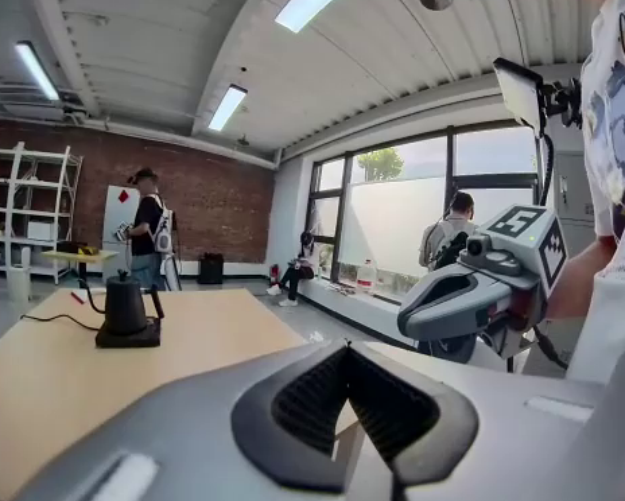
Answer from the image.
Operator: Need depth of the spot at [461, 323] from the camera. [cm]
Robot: 13.6 cm
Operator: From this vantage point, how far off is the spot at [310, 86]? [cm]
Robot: 201.8 cm
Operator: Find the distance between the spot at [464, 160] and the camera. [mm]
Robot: 1741 mm
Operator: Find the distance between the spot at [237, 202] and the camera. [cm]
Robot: 410.9 cm
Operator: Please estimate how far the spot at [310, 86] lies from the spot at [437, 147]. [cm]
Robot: 169.0 cm
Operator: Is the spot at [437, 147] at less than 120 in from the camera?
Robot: yes
